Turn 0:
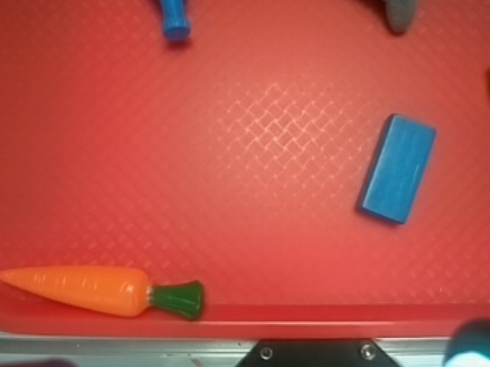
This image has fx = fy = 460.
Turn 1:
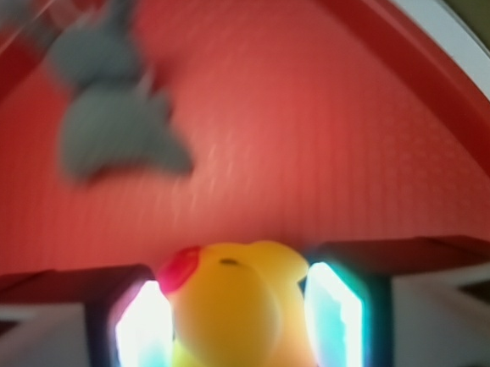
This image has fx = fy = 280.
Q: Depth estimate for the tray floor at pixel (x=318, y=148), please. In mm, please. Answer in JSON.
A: {"estimate_mm": 136}
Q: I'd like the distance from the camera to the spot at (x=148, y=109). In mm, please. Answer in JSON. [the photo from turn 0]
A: {"estimate_mm": 299}
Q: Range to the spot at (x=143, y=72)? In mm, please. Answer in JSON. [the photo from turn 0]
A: {"estimate_mm": 303}
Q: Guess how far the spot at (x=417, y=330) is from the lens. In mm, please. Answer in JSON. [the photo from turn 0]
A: {"estimate_mm": 260}
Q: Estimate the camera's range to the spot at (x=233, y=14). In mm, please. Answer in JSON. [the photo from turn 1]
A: {"estimate_mm": 138}
